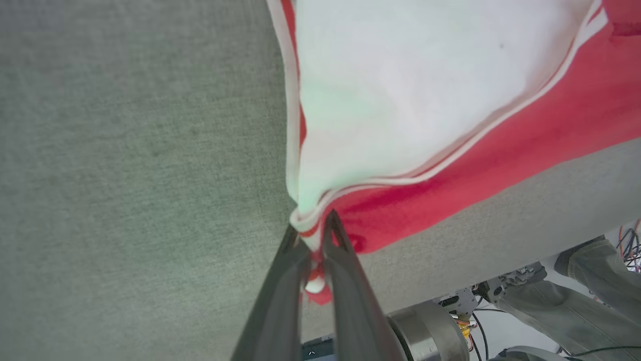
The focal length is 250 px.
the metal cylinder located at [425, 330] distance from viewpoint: 16in.
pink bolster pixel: No pink bolster in view.
